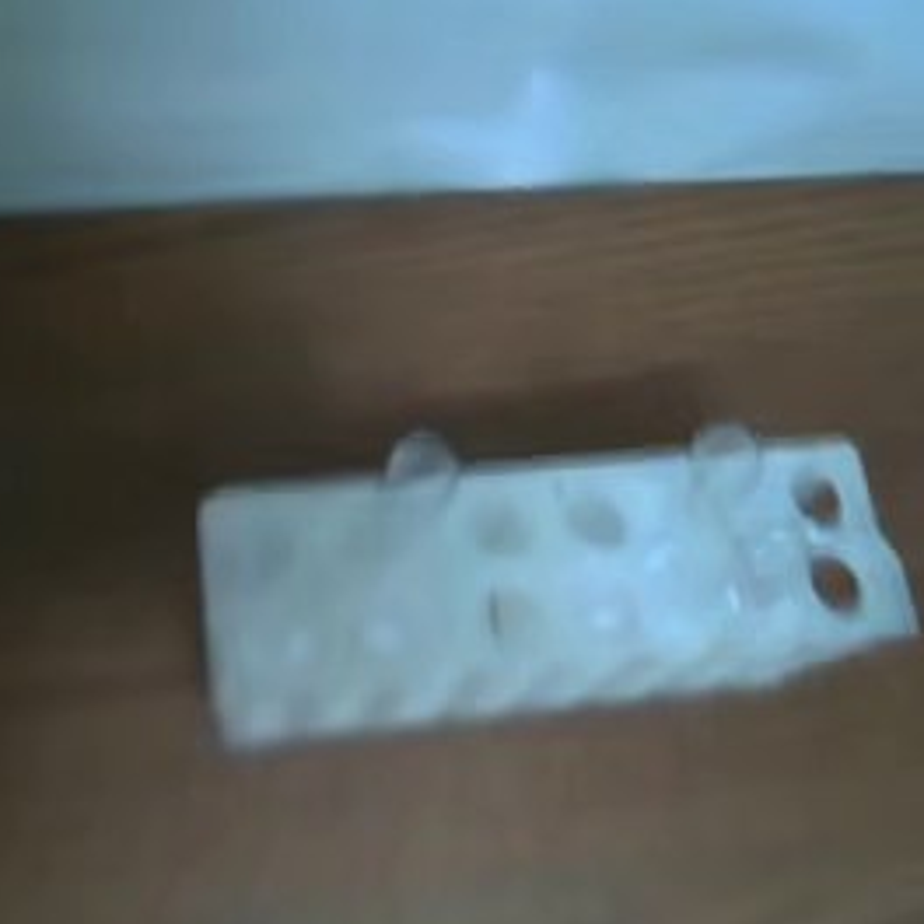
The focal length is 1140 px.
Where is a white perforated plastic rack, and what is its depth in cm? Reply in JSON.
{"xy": [439, 593], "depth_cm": 28.3}
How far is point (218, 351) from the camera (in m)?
0.39
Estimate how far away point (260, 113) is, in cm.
36.7
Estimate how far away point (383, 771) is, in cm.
35.6
